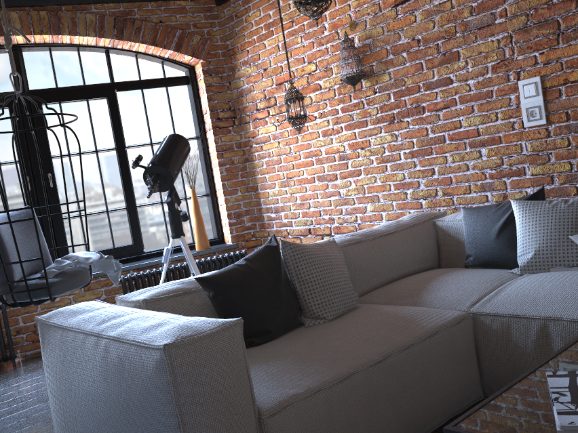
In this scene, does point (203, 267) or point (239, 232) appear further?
point (239, 232)

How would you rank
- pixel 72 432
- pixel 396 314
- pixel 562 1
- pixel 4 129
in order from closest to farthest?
pixel 72 432 < pixel 396 314 < pixel 562 1 < pixel 4 129

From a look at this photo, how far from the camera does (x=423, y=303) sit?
268cm

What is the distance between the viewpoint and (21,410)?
329 centimetres

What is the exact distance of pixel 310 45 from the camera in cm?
445

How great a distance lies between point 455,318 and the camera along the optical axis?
2.40m

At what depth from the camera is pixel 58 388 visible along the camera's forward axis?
2120 millimetres

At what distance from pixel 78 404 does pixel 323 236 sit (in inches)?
115

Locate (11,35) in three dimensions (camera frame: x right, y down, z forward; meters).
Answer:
(-1.53, -1.00, 3.28)

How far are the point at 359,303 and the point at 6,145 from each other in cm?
4086

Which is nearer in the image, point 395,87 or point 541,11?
point 541,11

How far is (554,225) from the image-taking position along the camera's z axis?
274cm

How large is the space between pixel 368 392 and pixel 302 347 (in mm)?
316

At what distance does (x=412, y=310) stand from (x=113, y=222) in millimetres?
40656

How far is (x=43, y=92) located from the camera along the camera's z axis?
4.88m

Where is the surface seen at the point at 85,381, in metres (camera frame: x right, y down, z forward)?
(-0.66, 0.53, 1.93)

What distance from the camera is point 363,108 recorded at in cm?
417

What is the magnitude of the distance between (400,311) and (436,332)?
0.85 feet

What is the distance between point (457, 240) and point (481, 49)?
3.62 feet

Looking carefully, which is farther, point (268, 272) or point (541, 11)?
point (541, 11)

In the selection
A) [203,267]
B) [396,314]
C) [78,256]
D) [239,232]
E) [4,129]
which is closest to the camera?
[396,314]

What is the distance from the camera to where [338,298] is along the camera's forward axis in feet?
8.43

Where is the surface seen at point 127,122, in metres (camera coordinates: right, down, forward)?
(-11.18, -6.52, 41.30)
